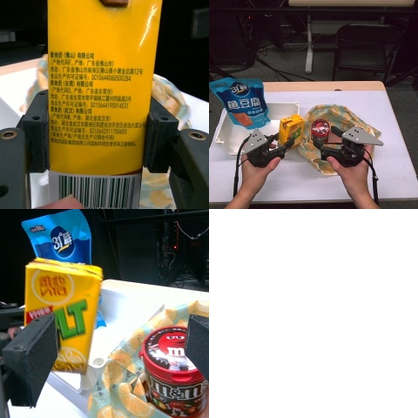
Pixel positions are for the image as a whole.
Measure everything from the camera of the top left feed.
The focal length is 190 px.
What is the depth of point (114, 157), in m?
0.085
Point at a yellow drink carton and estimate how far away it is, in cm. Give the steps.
Position in the image: (104, 87)
Opposite edges: (49, 104), (149, 104)
Apparent size = 149 - 49 = 100 px
True size ≈ 4.3 cm
Distance = focal length × true size / apparent size = 190 × 4.3 / 100 = 8.2 cm
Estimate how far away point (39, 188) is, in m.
0.148
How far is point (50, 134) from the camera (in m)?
0.084
